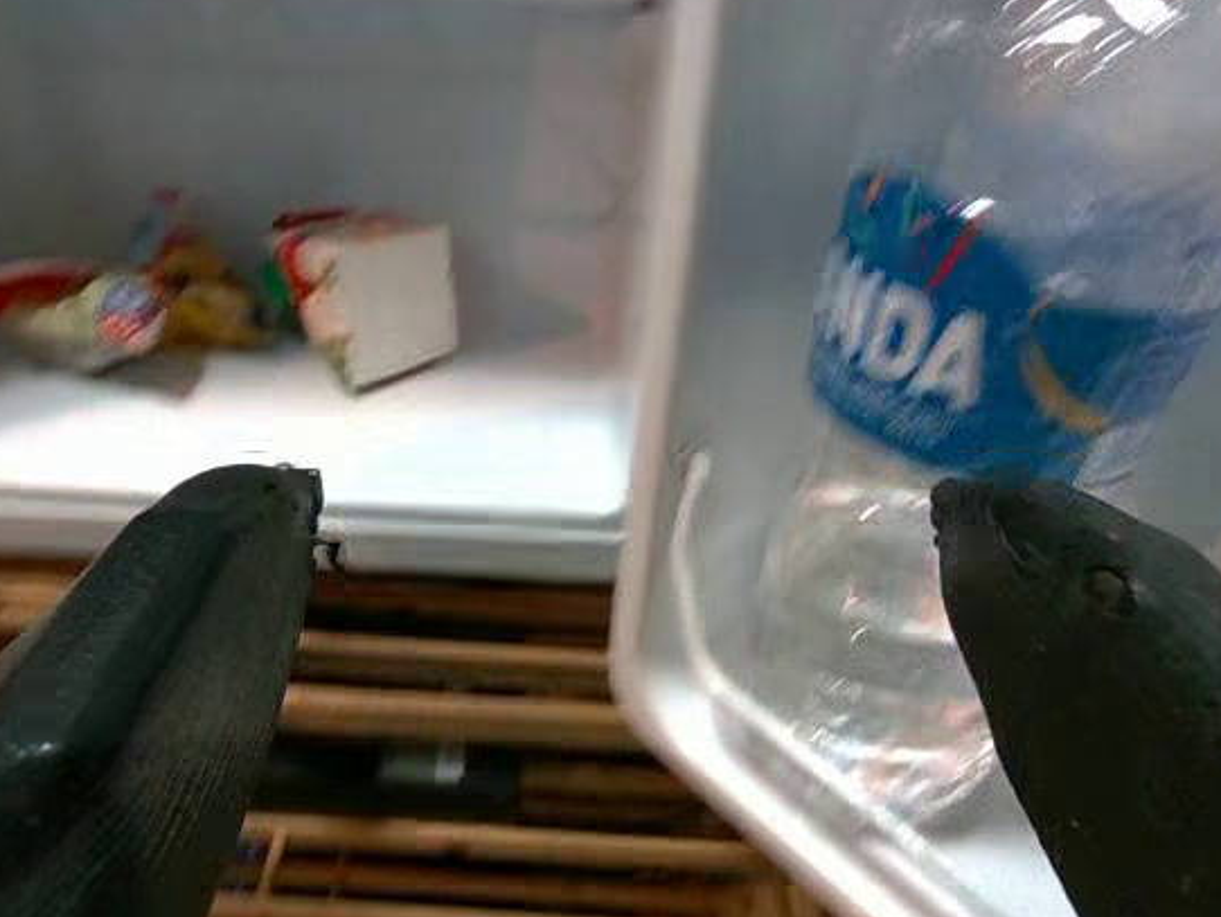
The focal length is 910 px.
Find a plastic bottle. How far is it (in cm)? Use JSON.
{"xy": [1064, 190], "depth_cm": 13.9}
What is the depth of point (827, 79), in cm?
18.6
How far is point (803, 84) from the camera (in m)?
0.187
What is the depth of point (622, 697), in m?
0.247
